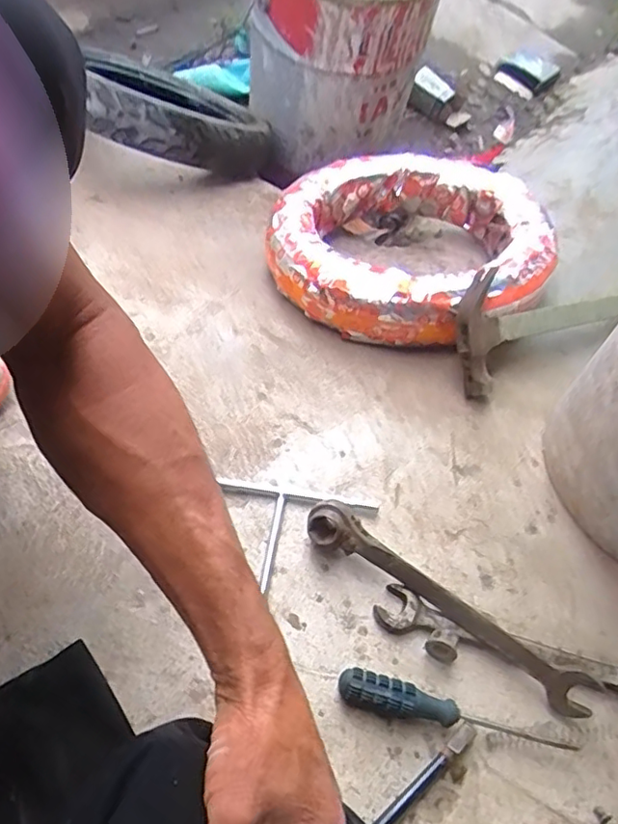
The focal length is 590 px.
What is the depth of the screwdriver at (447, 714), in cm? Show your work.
Opposite edges: (338, 682), (575, 751)
Actual size across the line of sight ≈ 19.9 cm
Size in the image = √((575 - 338)² + (751 - 682)²) = 247 px
Distance = focal length · actual size / size in the image = 590 · 19.9 / 247 = 47.5 cm
